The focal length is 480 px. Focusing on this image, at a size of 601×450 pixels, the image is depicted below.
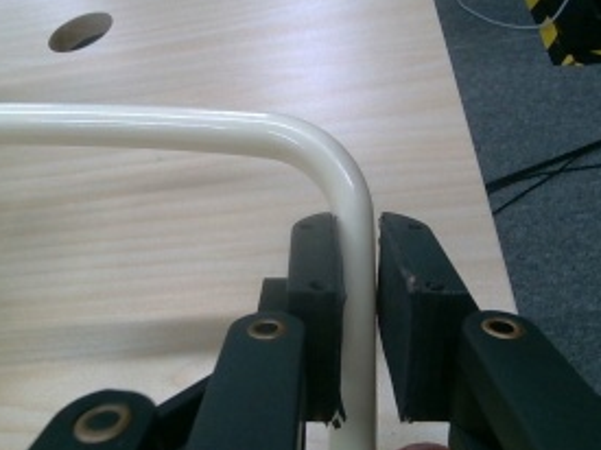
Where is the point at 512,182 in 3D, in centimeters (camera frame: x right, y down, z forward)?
(45.0, -9.0, 99.4)

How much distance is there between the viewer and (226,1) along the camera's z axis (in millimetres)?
337

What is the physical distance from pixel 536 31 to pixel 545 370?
143.7cm

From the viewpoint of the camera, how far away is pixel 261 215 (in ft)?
0.715

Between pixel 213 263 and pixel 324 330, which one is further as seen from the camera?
pixel 213 263

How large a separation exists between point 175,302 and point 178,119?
109 millimetres

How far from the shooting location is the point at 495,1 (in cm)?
135.3

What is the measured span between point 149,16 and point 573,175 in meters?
0.927

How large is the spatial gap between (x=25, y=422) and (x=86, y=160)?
0.139 meters

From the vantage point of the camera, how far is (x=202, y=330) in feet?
0.624

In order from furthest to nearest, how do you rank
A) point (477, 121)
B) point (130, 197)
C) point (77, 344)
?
point (477, 121) → point (130, 197) → point (77, 344)

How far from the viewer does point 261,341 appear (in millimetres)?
67

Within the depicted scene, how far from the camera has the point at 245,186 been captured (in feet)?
0.754

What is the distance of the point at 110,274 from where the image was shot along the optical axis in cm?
21.6

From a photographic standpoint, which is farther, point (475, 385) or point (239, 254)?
point (239, 254)

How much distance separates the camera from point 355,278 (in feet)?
0.303

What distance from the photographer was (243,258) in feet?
0.676

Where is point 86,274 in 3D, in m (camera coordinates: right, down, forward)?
(-0.098, 0.022, 0.219)

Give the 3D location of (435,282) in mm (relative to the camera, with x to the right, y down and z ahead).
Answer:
(22, 9, 76)

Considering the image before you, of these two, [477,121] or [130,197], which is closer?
[130,197]

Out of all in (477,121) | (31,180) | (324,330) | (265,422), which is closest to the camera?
(265,422)

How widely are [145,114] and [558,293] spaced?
0.897m

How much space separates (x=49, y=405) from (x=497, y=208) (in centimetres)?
93.3
